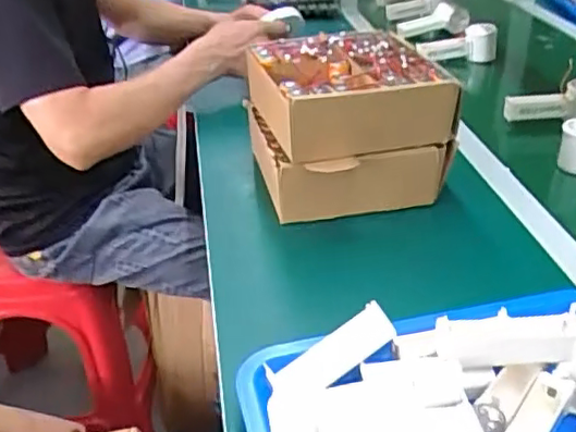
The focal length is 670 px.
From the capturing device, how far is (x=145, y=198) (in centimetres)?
117.1

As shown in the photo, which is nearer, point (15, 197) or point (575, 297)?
point (575, 297)

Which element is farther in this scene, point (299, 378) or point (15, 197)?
point (15, 197)

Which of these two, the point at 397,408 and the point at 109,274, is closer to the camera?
the point at 397,408

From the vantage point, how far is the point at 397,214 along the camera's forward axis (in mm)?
781

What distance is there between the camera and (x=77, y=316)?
126.9 centimetres

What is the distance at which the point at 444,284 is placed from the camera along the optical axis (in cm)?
82.5

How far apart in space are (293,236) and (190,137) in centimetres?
54.0

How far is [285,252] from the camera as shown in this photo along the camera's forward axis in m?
0.804

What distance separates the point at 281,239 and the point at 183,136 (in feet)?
1.757

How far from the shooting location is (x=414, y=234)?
792 mm

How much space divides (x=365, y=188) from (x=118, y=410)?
0.874m

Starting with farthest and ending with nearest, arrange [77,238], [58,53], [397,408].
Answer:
1. [77,238]
2. [58,53]
3. [397,408]

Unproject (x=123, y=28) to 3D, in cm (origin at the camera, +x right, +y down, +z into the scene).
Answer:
(-37.7, -43.2, 160.1)

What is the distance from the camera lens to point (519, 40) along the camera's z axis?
1.886 m

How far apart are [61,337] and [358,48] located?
51.83 inches

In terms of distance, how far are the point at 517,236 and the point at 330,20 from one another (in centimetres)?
118.3

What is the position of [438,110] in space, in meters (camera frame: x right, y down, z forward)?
(0.168, -0.118, 0.741)

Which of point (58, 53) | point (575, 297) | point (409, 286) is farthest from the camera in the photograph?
point (58, 53)

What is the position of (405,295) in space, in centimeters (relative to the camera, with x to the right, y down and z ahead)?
(14.8, 10.0, 83.3)

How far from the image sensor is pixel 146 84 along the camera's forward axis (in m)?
0.969

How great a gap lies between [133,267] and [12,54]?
39.1 cm

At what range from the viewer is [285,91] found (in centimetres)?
71.2
